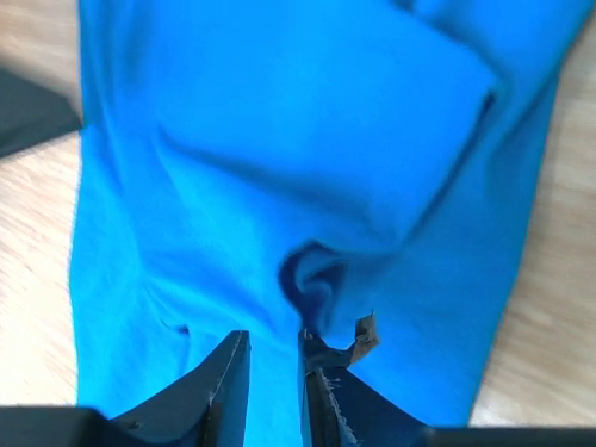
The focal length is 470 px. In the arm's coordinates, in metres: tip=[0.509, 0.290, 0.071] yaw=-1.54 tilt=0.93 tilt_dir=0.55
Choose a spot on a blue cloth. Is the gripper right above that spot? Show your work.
Blue cloth: pixel (343, 149)
Going straight down, the gripper lands at: (320, 326)
Error right in the image: about 0.010 m
Error up in the image: about 0.063 m
Image right, in the arm's axes = (cos(yaw), sin(yaw)) = (cos(-1.54), sin(-1.54)) = (0.031, -1.000)
Image up, in the arm's axes = (-sin(yaw), cos(yaw)) = (1.000, 0.031)
Move = error right * image right + error up * image up = 0.010 * (0.031, -1.000) + 0.063 * (1.000, 0.031) = (0.063, -0.008) m
Goal = tip + move = (0.509, 0.290) + (0.063, -0.008) = (0.572, 0.282) m
Length of the move = sqrt(0.063^2 + (-0.008)^2) = 0.064 m
Lined up (within 0.02 m)? 0.064 >= 0.02, so no
